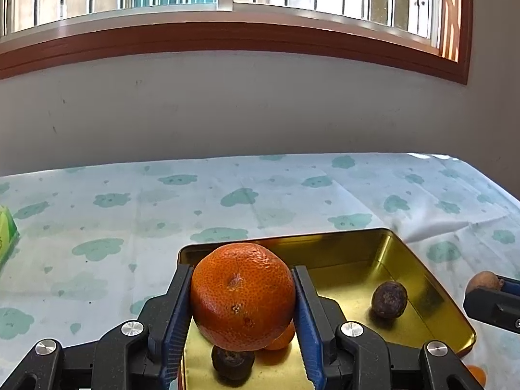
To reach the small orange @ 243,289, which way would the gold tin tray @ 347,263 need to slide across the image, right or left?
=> left
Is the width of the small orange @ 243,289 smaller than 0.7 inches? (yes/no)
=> no
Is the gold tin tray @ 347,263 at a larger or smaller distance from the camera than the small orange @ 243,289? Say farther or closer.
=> farther
